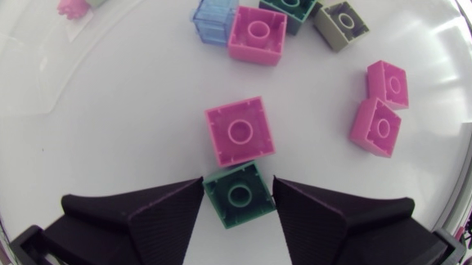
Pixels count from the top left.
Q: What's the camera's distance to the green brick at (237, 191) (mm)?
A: 103 mm
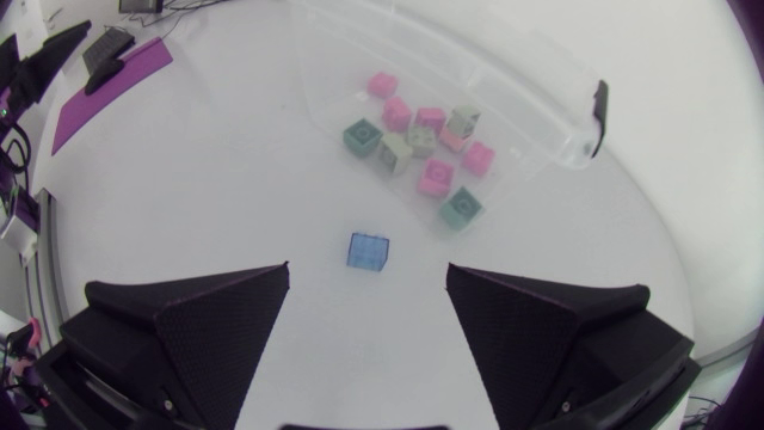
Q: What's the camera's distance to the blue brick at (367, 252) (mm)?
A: 216 mm
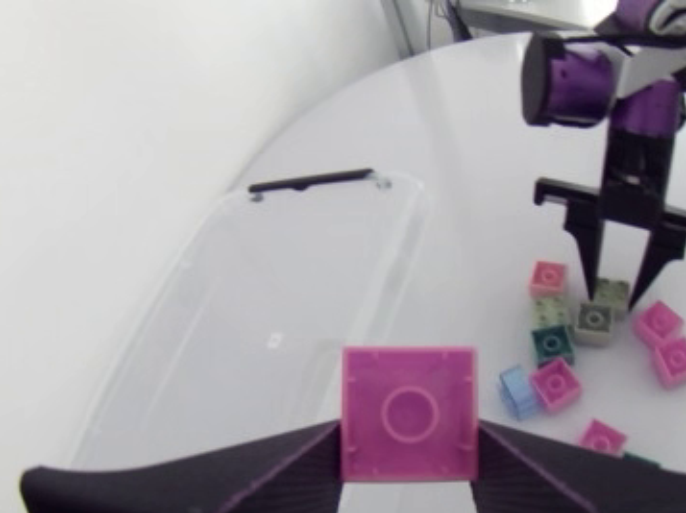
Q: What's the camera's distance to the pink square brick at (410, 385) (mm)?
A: 97 mm
